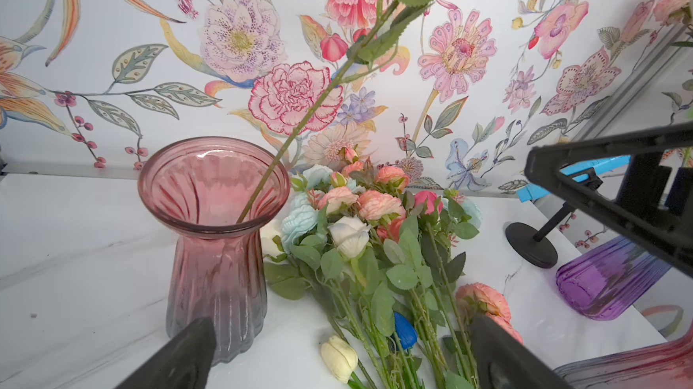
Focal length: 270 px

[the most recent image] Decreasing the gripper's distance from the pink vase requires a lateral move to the left.
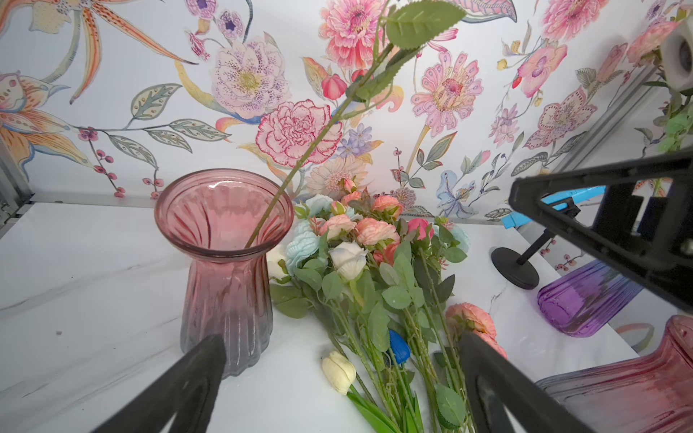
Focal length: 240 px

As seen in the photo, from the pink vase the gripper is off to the right.
